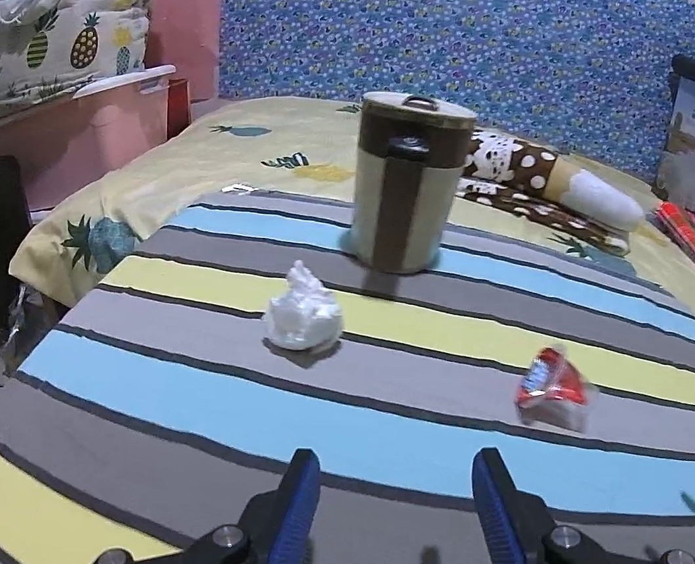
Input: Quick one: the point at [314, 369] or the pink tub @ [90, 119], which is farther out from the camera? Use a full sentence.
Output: Between the pink tub @ [90, 119] and the point at [314, 369], the object deeper in the scene is the pink tub @ [90, 119].
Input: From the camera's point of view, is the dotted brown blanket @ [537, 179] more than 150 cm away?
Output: No
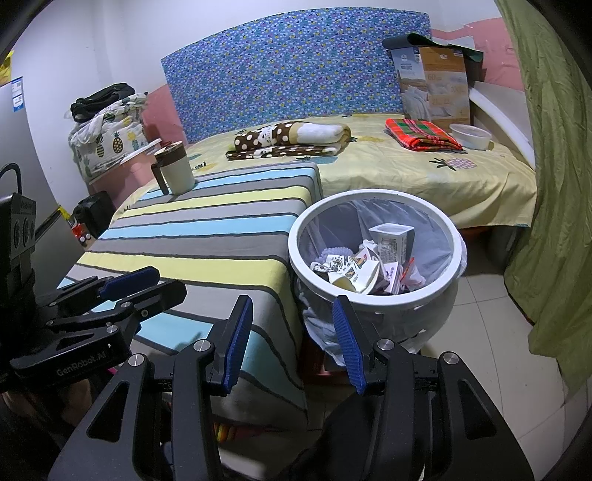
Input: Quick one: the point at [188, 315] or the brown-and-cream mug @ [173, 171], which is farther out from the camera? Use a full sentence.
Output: Between the brown-and-cream mug @ [173, 171] and the point at [188, 315], the object deeper in the scene is the brown-and-cream mug @ [173, 171].
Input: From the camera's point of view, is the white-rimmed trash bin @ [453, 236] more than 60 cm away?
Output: No
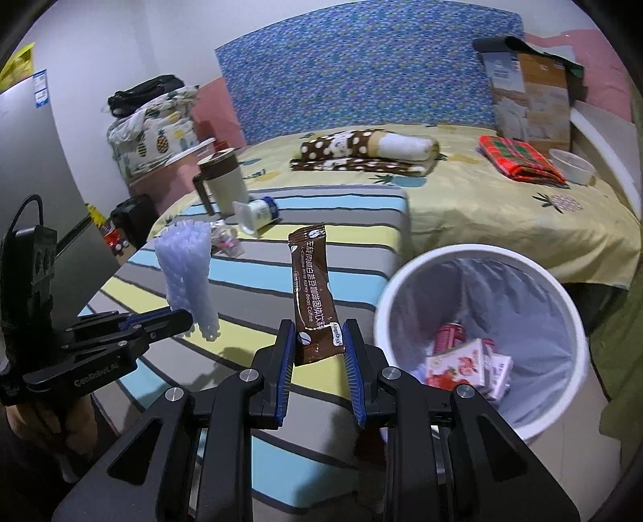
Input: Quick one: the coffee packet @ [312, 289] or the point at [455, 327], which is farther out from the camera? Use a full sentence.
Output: Between the point at [455, 327] and the coffee packet @ [312, 289], the object deeper in the scene is the point at [455, 327].
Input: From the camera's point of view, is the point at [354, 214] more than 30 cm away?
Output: Yes
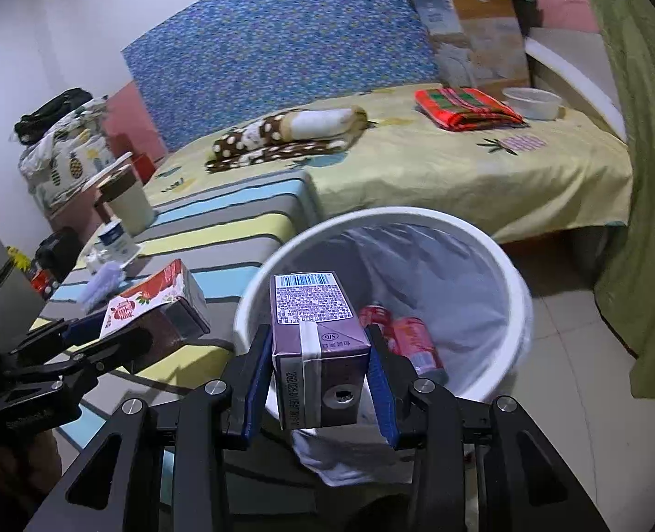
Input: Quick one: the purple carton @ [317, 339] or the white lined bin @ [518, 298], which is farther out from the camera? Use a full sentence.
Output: Between the white lined bin @ [518, 298] and the purple carton @ [317, 339], the object deeper in the scene is the white lined bin.
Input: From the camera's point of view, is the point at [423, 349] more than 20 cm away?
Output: Yes
